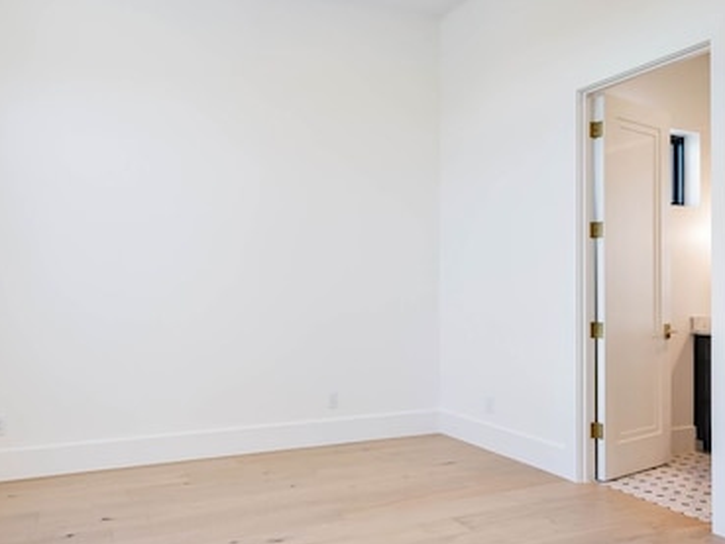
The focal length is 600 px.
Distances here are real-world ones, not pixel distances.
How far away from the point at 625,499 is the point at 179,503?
2.40 meters

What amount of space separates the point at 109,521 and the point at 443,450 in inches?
90.5

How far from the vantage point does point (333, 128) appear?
14.5 feet

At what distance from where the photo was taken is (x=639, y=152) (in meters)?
3.94

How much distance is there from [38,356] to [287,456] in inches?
67.5

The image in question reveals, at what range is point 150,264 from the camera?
375cm

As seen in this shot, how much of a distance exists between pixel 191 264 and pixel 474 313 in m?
2.06

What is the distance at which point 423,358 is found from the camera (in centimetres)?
474

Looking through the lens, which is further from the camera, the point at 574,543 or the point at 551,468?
the point at 551,468

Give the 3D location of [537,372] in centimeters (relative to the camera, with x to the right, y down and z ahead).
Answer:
(110, 65, 396)

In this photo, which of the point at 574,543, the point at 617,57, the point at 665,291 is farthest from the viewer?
the point at 665,291

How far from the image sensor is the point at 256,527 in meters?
2.81

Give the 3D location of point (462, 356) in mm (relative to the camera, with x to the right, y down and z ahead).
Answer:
(730, 638, 4588)

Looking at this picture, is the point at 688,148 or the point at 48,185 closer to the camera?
the point at 48,185

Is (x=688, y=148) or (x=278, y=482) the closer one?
(x=278, y=482)

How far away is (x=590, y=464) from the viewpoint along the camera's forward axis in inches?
145

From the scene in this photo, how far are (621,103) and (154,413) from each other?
11.5 ft

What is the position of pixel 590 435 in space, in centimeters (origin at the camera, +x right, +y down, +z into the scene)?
(133, 97, 369)

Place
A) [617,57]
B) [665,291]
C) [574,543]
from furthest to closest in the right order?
[665,291]
[617,57]
[574,543]

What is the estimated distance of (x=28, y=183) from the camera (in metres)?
3.43

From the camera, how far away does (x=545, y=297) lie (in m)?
3.90

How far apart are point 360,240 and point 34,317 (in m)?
2.28

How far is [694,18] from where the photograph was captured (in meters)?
3.07
